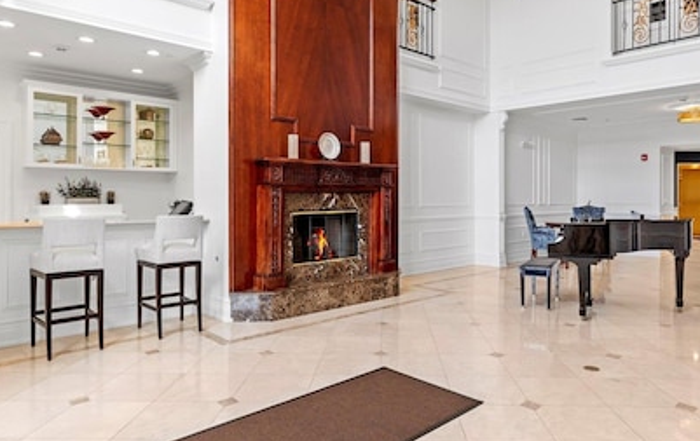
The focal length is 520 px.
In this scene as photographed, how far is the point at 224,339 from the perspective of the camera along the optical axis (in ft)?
15.2

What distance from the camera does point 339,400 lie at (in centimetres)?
330

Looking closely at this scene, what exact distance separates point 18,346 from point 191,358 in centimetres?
156

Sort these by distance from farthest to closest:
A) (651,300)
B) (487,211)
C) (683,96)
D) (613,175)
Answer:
(613,175) > (487,211) > (683,96) > (651,300)

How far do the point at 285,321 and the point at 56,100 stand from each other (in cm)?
381

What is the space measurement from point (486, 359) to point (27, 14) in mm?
4597

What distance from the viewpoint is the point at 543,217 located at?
34.1ft

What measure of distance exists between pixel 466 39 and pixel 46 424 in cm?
748

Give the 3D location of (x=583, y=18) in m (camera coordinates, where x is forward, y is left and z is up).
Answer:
(7.37, -3.54, 3.06)

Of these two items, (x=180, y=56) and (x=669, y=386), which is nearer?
(x=669, y=386)

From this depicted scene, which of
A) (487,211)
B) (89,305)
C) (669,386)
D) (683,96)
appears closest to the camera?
(669,386)

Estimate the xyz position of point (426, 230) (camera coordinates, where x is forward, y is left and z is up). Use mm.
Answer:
(8176, -1246, -151)

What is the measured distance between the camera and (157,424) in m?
3.00

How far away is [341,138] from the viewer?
19.2ft

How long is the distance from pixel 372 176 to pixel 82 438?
401 cm

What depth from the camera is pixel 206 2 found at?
5.08 meters

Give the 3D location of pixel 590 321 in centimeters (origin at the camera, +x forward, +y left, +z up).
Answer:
(507, -242, -100)

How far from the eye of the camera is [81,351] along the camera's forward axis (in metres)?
4.35

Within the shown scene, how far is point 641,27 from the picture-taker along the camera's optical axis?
277 inches

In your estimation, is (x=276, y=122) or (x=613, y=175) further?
(x=613, y=175)

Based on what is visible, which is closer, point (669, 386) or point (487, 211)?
point (669, 386)

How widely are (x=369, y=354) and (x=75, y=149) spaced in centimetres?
444

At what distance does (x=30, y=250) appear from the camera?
462cm
